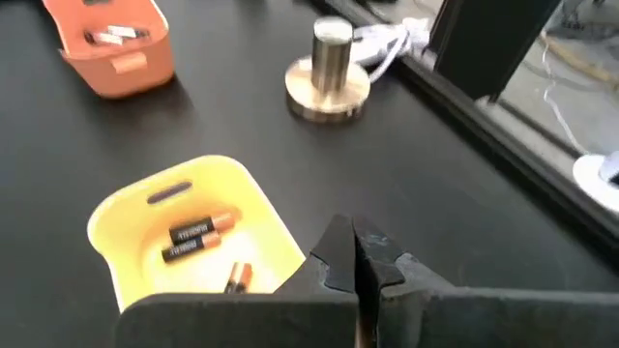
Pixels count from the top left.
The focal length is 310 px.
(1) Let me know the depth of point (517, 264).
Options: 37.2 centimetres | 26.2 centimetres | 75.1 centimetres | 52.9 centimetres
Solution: 26.2 centimetres
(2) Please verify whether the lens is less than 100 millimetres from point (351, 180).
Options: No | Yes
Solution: No
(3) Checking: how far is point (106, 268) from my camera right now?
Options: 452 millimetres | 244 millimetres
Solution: 244 millimetres
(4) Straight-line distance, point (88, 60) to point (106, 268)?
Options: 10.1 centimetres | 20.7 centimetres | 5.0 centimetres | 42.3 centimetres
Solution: 20.7 centimetres
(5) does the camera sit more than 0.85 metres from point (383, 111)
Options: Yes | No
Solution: No
